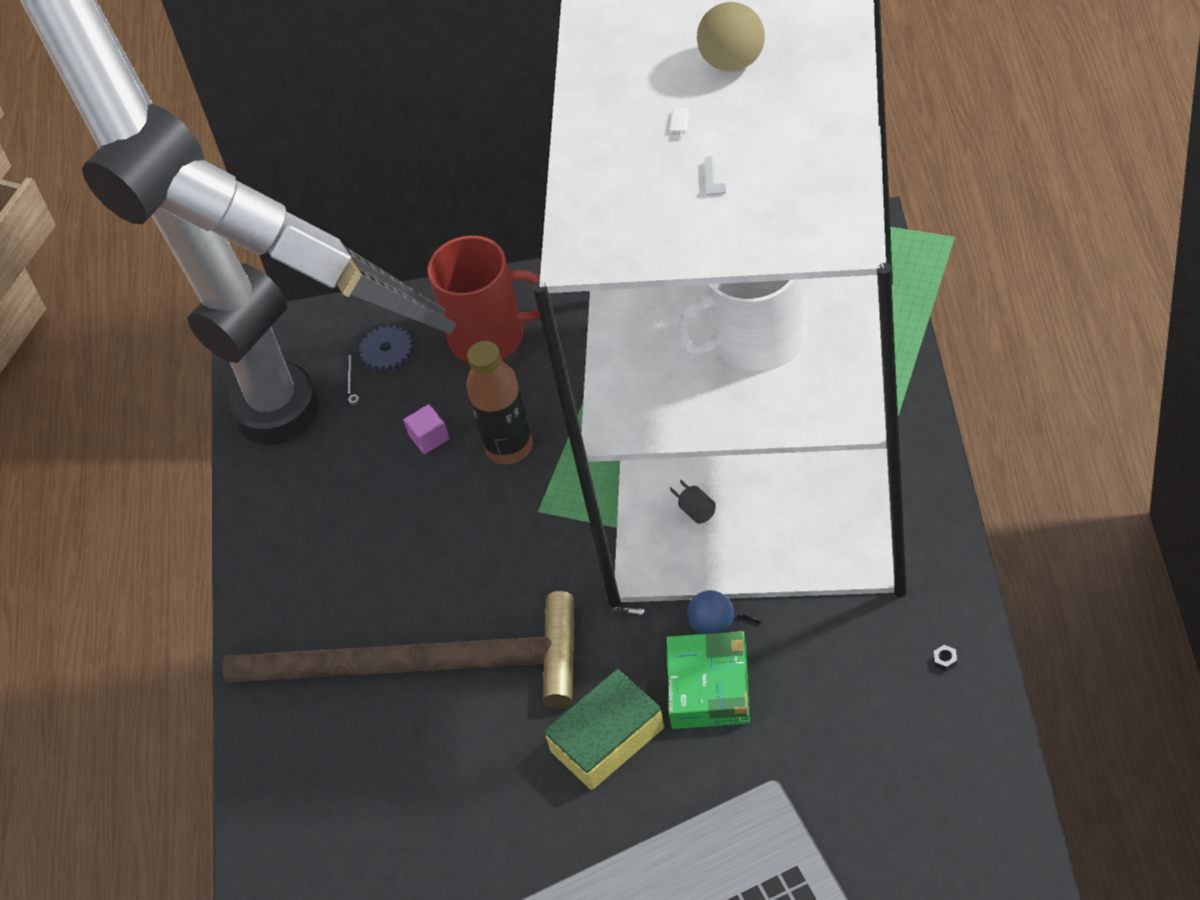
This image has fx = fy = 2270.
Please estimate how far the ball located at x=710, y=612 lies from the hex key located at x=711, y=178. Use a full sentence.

In the real scene, the ball located at x=710, y=612 and the hex key located at x=711, y=178 are separated by 0.45 metres, point to point.

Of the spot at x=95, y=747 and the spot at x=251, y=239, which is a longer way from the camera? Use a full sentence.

Seen from the camera, of the spot at x=95, y=747 and the spot at x=251, y=239 the further one is the spot at x=95, y=747.

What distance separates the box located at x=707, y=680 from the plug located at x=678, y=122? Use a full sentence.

The 3D distance between the box located at x=707, y=680 and the plug located at x=678, y=122 comes to 0.51 metres.

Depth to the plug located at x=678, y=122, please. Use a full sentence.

The plug located at x=678, y=122 appears at a camera distance of 1.84 metres.

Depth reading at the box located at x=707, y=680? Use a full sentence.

Along the camera's viewing axis, the box located at x=707, y=680 is 2.03 metres out.

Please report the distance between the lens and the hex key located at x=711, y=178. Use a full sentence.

From where the picture was taken, the hex key located at x=711, y=178 is about 1.80 metres away.

